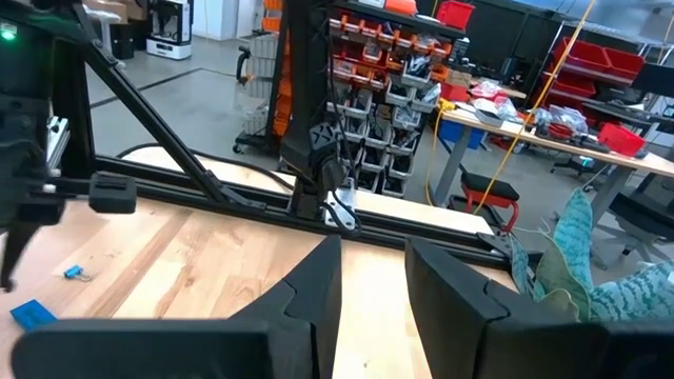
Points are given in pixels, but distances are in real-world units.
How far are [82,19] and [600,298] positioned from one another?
2.128 feet

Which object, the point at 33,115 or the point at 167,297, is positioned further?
the point at 167,297

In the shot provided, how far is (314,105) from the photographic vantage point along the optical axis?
462 mm

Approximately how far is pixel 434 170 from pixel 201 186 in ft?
9.014

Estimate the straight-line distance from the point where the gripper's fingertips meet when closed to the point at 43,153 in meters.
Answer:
0.261

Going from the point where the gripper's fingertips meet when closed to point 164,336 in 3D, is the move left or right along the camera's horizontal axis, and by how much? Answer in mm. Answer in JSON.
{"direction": "left", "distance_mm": 28}

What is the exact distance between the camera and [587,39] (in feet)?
13.684

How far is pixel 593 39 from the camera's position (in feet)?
13.658

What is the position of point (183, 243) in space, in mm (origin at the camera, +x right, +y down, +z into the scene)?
(-214, 73, 466)

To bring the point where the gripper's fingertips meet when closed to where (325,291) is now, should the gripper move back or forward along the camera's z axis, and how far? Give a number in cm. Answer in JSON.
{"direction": "back", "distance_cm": 4.1}

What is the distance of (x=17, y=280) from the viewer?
1.177 feet

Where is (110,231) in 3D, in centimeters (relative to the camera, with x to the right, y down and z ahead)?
(-30.9, 5.4, 45.4)

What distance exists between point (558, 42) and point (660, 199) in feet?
7.979

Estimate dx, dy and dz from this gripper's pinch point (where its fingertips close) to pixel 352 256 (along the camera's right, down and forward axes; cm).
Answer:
(1.1, 8.2, 41.4)

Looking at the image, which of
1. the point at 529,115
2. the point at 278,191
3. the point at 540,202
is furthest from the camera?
the point at 540,202

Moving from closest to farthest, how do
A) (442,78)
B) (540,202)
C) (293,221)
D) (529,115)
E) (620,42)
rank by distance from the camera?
(293,221) → (442,78) → (529,115) → (540,202) → (620,42)

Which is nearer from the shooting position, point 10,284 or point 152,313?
point 10,284

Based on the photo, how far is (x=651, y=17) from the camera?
4.200 m

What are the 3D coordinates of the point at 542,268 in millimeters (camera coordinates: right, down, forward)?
(166, 63, 273)

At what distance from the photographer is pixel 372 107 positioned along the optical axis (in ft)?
6.834

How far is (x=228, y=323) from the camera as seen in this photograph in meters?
0.035

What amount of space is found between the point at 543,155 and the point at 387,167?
3.334 m

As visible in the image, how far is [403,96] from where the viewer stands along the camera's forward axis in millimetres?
1974

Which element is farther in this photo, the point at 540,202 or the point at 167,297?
the point at 540,202

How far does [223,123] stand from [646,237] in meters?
3.454

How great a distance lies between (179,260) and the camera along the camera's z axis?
0.438 metres

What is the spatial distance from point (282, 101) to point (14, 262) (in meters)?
2.282
